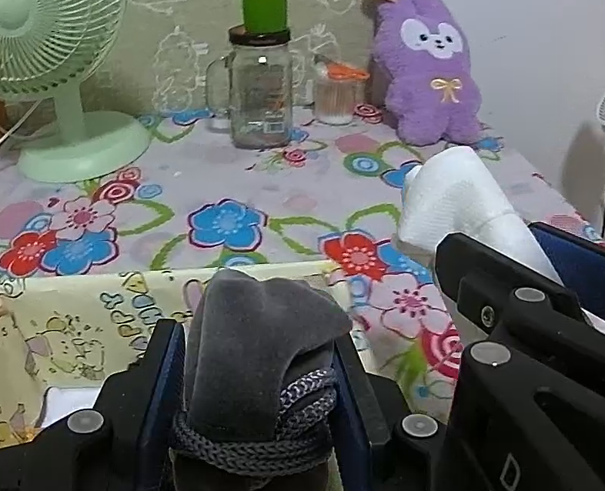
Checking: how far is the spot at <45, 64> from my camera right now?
37.5 centimetres.

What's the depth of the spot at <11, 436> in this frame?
20.6 centimetres.

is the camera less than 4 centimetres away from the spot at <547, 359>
No.

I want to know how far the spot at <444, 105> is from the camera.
56.2 centimetres.

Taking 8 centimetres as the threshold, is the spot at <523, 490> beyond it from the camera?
No.

